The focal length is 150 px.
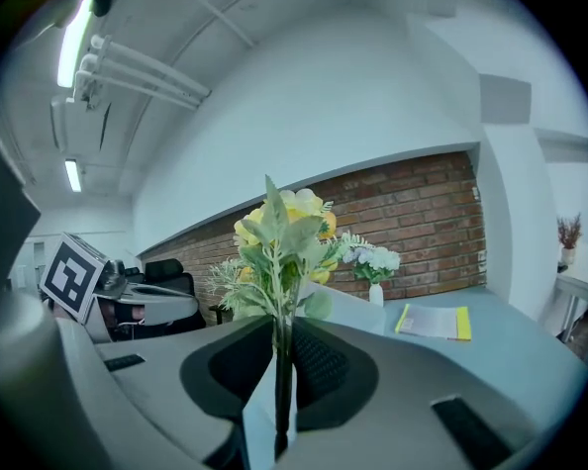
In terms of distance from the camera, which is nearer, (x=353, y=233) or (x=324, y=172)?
(x=324, y=172)

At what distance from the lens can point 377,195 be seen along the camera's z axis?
26.25 inches

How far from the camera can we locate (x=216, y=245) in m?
1.186

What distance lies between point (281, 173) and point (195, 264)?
4.325 ft

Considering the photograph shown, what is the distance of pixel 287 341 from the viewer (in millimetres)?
99

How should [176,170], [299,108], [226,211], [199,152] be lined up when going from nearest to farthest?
[299,108] → [226,211] → [199,152] → [176,170]

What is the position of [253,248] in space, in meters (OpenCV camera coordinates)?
(-0.033, 0.011, 0.120)

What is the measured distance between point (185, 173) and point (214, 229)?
680 millimetres

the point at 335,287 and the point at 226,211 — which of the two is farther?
the point at 226,211

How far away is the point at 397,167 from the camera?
2.015 feet

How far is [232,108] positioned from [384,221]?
1338 mm

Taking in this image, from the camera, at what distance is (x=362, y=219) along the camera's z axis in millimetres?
704

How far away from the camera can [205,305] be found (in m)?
1.335

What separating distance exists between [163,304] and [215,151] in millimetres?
1237

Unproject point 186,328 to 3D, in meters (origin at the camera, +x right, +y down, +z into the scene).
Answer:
(-0.891, 0.775, 0.935)

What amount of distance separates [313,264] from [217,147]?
1277 millimetres

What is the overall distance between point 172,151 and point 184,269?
4.870 feet

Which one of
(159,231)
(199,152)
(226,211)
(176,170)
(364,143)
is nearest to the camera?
(364,143)

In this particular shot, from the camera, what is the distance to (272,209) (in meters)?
0.116

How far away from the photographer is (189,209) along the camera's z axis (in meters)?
1.179

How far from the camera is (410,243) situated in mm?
609

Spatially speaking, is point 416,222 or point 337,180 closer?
point 416,222

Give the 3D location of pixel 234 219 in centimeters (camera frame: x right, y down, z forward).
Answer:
(-45.7, -12.3, 108.0)
